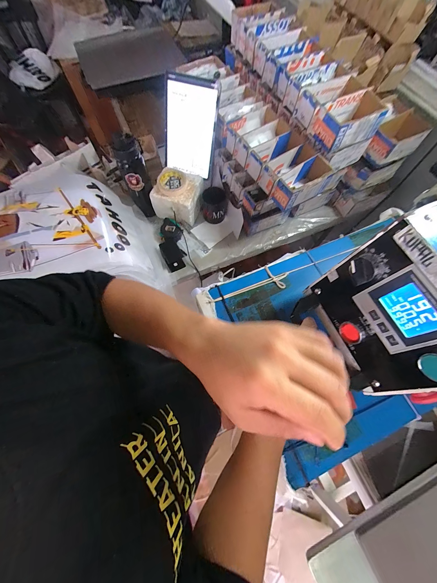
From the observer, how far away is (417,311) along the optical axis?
0.214 meters

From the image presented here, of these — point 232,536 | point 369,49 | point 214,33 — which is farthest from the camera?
point 214,33

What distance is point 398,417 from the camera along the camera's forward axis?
16.77 inches

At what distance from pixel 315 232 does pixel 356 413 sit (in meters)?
0.620

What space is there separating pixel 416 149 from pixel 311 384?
3.101 feet

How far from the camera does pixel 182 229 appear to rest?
0.791 metres

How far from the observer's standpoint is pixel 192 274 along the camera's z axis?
29.44 inches

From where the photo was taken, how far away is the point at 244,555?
0.820 ft

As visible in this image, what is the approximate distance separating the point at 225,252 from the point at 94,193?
1.365ft

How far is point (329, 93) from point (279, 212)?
341mm

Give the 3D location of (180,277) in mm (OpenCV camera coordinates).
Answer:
(-125, -45, 739)

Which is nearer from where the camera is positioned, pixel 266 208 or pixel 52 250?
pixel 52 250

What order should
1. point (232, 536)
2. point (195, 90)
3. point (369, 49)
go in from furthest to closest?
point (369, 49) > point (195, 90) > point (232, 536)

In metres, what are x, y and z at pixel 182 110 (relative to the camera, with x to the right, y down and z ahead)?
(-0.110, -0.557, 0.688)

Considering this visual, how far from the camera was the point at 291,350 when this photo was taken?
0.548 ft

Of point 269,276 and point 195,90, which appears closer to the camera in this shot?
point 269,276

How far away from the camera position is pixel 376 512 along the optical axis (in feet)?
1.427

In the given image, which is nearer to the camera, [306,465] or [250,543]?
[250,543]

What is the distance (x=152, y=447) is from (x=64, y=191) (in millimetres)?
653

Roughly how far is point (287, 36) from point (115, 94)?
856mm

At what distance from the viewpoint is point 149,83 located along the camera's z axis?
110.0cm

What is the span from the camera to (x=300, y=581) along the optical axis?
3.131ft

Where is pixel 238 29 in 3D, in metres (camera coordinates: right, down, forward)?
(0.067, -0.873, 0.745)
